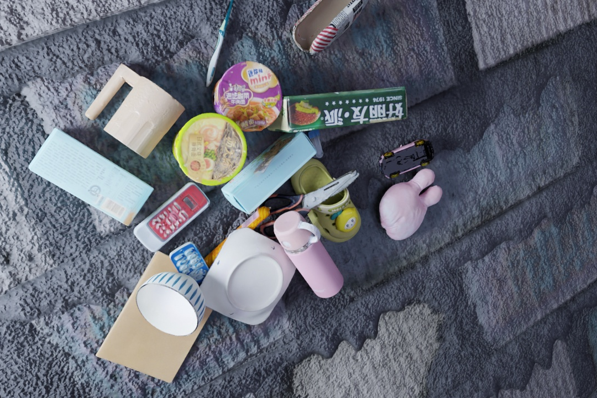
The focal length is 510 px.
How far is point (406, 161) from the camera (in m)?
1.038
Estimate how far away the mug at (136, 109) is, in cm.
81.0
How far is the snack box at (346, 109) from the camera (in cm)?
92.9
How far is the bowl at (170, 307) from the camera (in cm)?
86.3
